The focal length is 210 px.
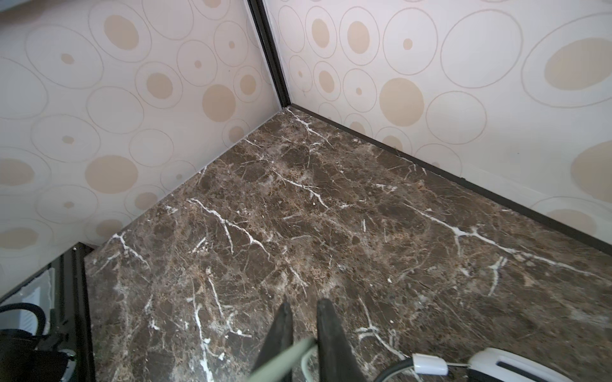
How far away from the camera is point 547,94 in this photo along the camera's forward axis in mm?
296

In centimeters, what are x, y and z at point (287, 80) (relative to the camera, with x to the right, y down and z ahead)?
(-6.3, -34.7, 73.8)

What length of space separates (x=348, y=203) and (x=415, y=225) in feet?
0.436

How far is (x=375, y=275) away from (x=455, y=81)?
13.48 inches

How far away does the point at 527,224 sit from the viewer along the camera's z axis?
0.361m

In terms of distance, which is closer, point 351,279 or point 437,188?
point 351,279

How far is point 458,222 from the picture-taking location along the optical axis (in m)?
0.387

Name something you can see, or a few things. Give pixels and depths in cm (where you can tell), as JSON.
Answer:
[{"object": "white-and-black headphones", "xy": [496, 364], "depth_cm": 21.8}, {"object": "pale cable", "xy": [284, 360]}]

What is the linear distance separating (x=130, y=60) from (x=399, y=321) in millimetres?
729

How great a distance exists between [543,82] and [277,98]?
68.5 cm

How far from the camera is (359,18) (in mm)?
427

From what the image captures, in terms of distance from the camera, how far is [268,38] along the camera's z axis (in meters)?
0.647

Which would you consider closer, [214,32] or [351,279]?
[351,279]

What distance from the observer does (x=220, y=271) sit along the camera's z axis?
17.14 inches

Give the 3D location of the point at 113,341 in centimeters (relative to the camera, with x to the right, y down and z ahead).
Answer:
(-35.8, 26.8, 40.1)

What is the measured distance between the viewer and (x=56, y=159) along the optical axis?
480 millimetres

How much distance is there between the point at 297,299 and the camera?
37.2 centimetres

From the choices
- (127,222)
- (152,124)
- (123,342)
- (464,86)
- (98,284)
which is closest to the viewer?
(464,86)
